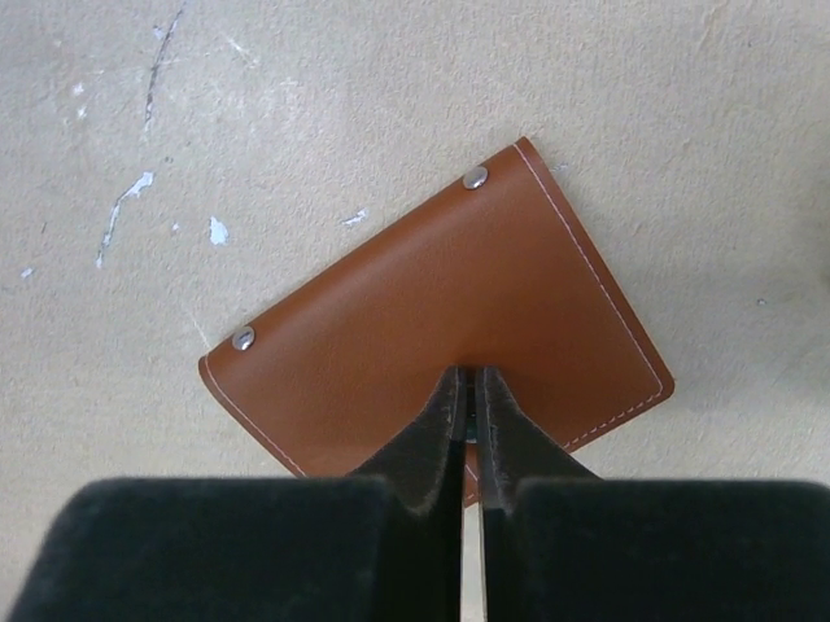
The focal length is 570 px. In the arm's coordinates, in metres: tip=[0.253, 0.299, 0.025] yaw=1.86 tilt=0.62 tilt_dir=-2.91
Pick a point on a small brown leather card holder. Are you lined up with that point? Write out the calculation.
Small brown leather card holder: pixel (480, 288)
Spot straight below the gripper: (470, 359)
Offset right in the picture ~ 0.002 m
Offset up in the picture ~ 0.022 m
Picture right, in the arm's axes = (cos(yaw), sin(yaw)) = (cos(1.86), sin(1.86)) = (-0.285, 0.958)
Picture up, in the arm's axes = (-sin(yaw), cos(yaw)) = (-0.958, -0.285)
Move = offset right * picture right + offset up * picture up = 0.002 * (-0.285, 0.958) + 0.022 * (-0.958, -0.285) = (-0.022, -0.004) m
Target = tip + move = (0.253, 0.299) + (-0.022, -0.004) = (0.231, 0.295) m
Distance to move = sqrt((-0.022)**2 + (-0.004)**2) = 0.022 m
Lined up (within 0.02 m)? 0.022 >= 0.02, so no
